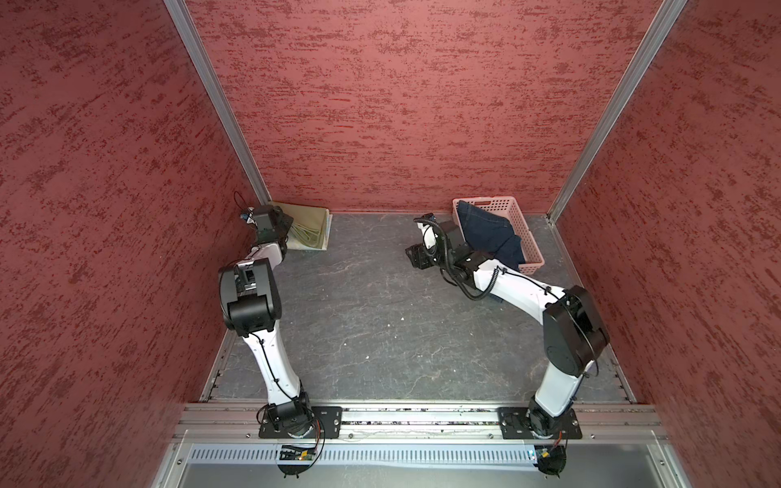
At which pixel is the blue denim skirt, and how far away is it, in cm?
(480, 224), 117.4 cm
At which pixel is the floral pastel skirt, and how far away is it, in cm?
(330, 216), 121.8 cm
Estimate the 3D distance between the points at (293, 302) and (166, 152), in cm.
53.8
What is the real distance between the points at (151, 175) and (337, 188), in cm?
60.0
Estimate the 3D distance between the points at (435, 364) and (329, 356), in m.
0.312
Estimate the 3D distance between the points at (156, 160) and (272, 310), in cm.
46.5
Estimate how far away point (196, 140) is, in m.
0.818
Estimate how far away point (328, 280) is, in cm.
103.4
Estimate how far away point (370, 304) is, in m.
0.973
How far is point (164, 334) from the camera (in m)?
0.707
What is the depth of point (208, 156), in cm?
85.7
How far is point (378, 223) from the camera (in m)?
1.219
